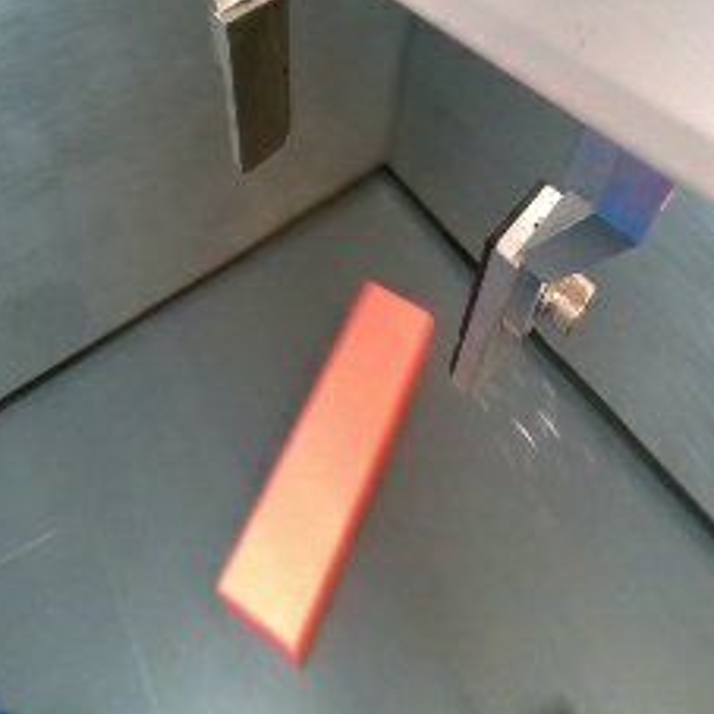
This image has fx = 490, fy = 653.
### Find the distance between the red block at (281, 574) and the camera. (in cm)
21.1 centimeters

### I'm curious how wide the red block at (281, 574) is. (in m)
0.042 meters

